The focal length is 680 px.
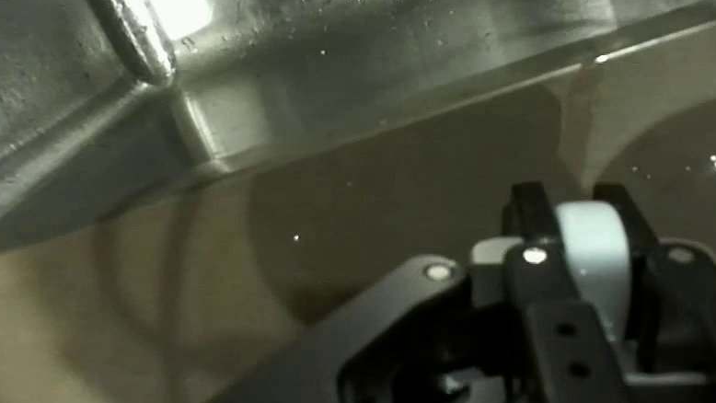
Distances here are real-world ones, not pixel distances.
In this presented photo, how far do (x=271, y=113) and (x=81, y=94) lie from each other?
0.276 ft

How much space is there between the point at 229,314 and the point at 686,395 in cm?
15.3

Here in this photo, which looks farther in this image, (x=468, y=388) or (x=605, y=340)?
(x=468, y=388)

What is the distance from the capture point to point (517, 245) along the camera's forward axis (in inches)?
5.10

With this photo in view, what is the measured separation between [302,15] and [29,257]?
192 millimetres

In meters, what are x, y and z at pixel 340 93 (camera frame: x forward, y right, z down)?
(0.341, -0.008, -0.055)

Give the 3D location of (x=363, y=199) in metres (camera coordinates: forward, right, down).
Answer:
(0.196, 0.002, -0.001)

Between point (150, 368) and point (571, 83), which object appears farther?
point (150, 368)

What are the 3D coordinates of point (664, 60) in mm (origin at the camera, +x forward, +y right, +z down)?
(169, 81, -38)

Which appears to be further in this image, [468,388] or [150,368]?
[150,368]

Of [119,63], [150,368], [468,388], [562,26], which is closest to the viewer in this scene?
[468,388]

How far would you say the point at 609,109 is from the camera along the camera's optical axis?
0.580ft

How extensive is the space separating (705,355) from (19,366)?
0.688 feet

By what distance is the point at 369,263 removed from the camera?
0.205 metres

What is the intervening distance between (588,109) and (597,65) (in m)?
0.012

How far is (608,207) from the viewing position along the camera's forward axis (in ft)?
0.469

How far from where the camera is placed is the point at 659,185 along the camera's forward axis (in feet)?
0.603

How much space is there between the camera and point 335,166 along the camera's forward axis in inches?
7.59

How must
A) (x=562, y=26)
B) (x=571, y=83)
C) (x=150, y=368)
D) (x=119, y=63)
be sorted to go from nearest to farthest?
(x=571, y=83) → (x=150, y=368) → (x=562, y=26) → (x=119, y=63)

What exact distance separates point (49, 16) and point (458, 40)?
0.618 feet

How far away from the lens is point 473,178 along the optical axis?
7.48 inches

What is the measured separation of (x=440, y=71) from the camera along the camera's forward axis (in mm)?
333

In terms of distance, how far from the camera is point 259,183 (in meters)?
0.198
